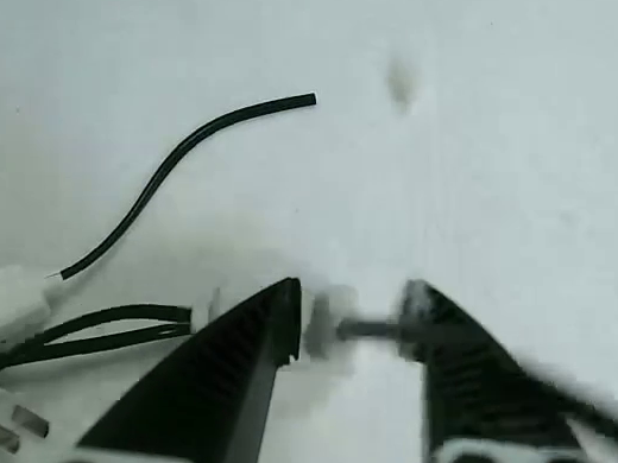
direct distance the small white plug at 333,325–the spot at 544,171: 11 centimeters.
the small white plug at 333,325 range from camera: 21 centimeters.
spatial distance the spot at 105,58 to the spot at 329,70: 10 centimeters.
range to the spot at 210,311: 21 centimeters.
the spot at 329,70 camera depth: 23 centimeters.
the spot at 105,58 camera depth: 24 centimeters.
